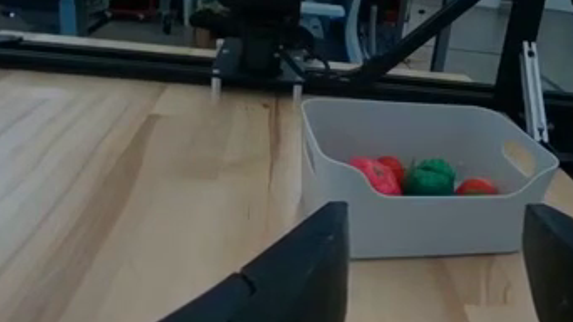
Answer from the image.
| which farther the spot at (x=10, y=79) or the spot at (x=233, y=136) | The spot at (x=10, y=79) |
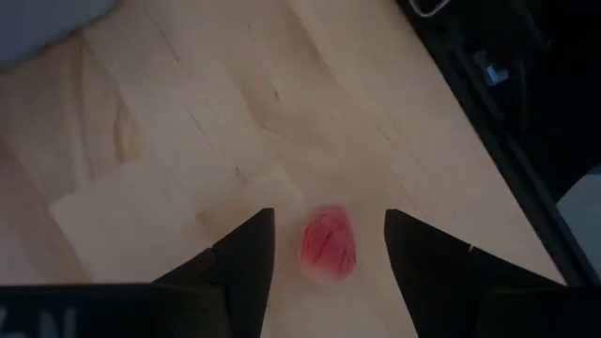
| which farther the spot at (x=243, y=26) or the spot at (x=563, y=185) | The spot at (x=563, y=185) |
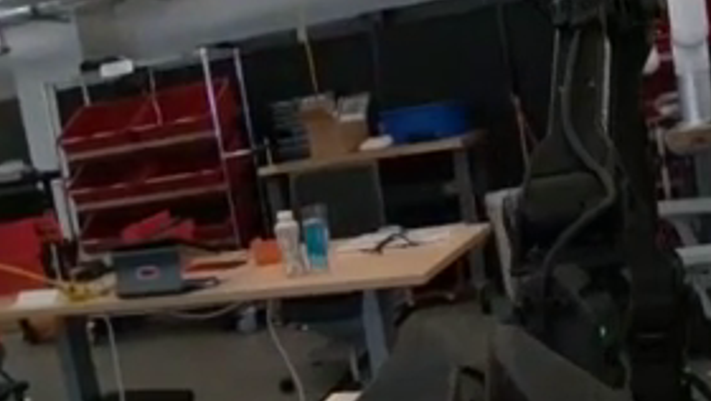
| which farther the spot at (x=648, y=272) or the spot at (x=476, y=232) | The spot at (x=476, y=232) |
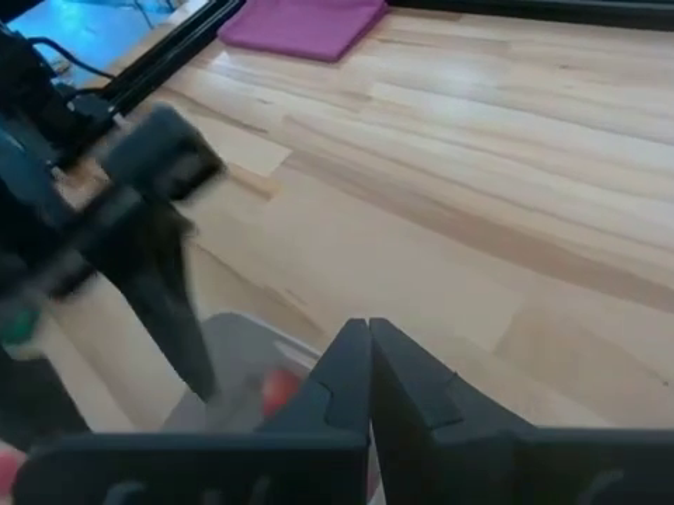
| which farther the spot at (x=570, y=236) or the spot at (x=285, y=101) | The spot at (x=285, y=101) |
